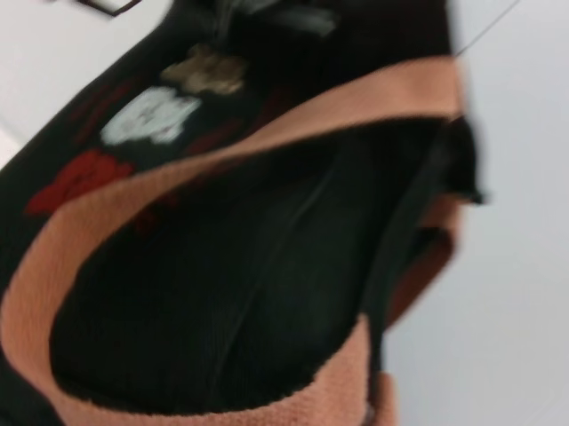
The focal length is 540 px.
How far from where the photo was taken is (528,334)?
1.068 feet

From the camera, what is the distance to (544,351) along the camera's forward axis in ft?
1.06

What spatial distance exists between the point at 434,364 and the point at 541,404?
0.214 ft

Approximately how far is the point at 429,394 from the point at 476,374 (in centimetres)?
3.1

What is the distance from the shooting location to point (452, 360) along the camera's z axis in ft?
1.10

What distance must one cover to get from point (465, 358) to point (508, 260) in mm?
66

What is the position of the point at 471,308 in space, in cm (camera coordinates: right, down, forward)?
(11.1, 5.8, 33.1)

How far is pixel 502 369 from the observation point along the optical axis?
32.8cm

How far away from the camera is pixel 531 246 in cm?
32.4

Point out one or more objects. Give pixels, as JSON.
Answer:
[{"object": "strap", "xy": [216, 157]}, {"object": "bag", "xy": [223, 303]}]

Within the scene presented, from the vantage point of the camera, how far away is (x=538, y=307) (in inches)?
12.76

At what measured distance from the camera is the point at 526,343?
326 millimetres

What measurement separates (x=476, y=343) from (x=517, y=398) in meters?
0.04

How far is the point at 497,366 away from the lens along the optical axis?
329 millimetres

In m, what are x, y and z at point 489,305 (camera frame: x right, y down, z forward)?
(0.121, 0.056, 0.329)
